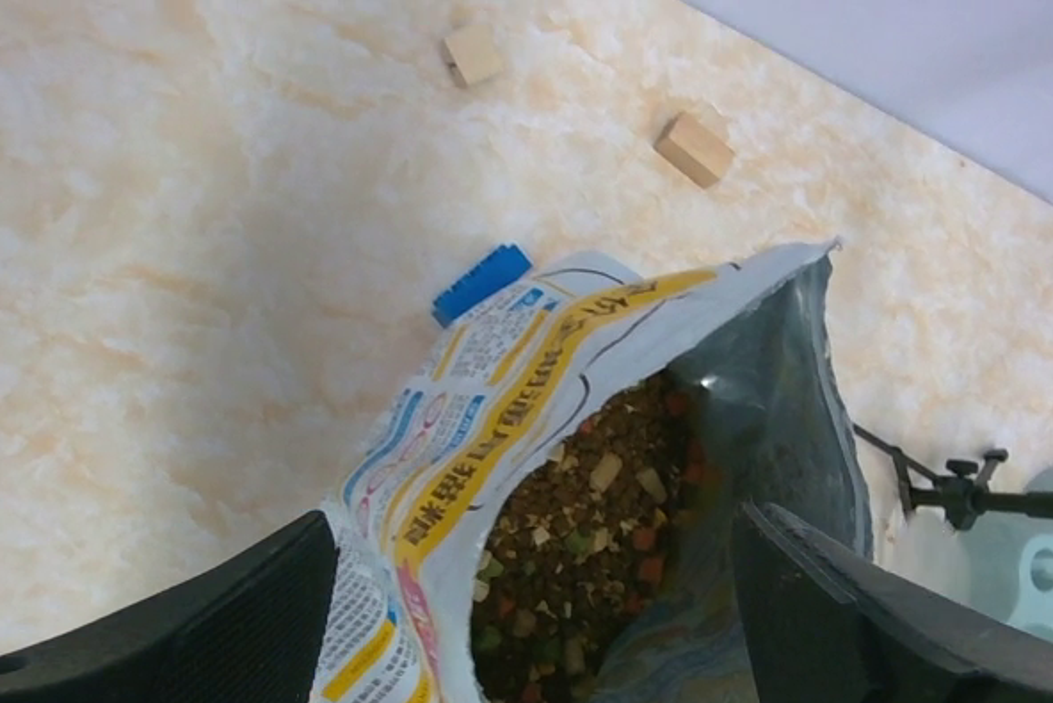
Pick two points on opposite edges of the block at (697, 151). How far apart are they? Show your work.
Real size ≈ 5.1 cm
Edge pixels: (668, 127), (722, 173)
Size in pixels = √((722 − 668)² + (173 − 127)²) = 71 px
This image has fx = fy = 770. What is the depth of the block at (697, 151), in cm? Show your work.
Distance from the camera = focal length × real size ÷ size in pixels = 770 × 5.1 ÷ 71 = 55.3 cm
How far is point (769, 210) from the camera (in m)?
0.59
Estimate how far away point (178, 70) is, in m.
0.46
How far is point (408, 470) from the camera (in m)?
0.30
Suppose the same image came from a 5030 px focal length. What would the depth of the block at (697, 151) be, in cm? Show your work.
Distance from the camera = focal length × real size ÷ size in pixels = 5030 × 5.1 ÷ 71 = 361.3 cm
